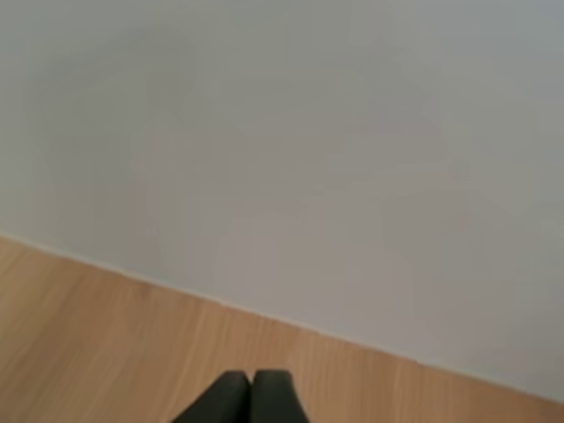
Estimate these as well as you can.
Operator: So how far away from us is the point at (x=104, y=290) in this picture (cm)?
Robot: Somewhere near 47.6 cm.
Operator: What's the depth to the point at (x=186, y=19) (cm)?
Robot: The point at (x=186, y=19) sits about 36.9 cm away.
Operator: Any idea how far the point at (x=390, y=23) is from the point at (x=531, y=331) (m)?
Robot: It's about 0.268 m.
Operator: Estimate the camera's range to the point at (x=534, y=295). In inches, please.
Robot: It's about 17.2 in away.
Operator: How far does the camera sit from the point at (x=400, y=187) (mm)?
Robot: Roughly 406 mm from the viewpoint.
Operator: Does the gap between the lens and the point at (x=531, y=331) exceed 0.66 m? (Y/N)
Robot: N
